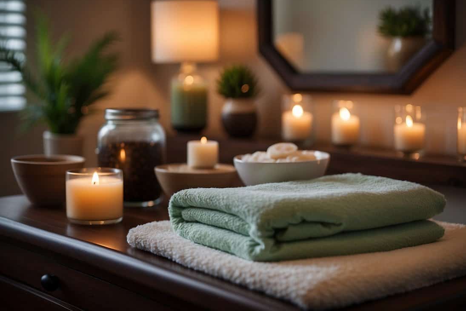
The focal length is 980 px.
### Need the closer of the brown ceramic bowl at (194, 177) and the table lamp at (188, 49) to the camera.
the brown ceramic bowl

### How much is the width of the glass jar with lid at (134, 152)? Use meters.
approx. 0.113 m

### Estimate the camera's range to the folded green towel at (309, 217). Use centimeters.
approx. 122.0 cm

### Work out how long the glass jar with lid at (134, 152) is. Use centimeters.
approx. 16.6 cm

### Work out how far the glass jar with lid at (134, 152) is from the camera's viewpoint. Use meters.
approx. 1.640 m

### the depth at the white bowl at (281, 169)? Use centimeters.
approx. 149.6 cm

